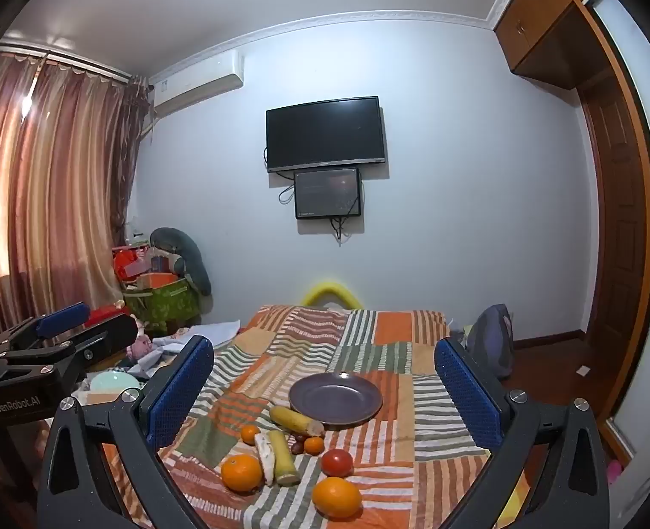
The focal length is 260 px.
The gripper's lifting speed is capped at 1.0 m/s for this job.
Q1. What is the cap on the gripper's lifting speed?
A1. The lifting speed is capped at 1.0 m/s.

Q2. Tell me if the red tomato at x=337, y=461 is nearer to the camera than 60 cm. Write 1 for yes and 0 for no.
A2. 1

Q3. What's the range from the camera to pixel x=470, y=345? (Unit: centimeters)
A3. 138.3 cm

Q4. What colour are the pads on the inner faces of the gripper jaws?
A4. The pads are blue.

Q5. Can you estimate how far the dark purple plate at x=336, y=399 is from pixel x=351, y=477? (Unit: centimeters)
A5. 20.8 cm

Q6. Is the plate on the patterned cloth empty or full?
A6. The plate is empty.

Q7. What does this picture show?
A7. Robot grippers reach over a patterned cloth holding a dark plate and assorted fruit and vegetable-like items, in a room with a wall-mounted screen, curtains and a wooden door.

Q8. What distance is the backpack at x=493, y=338 from the camera at? (Unit: centimeters)
A8. 127.5 cm

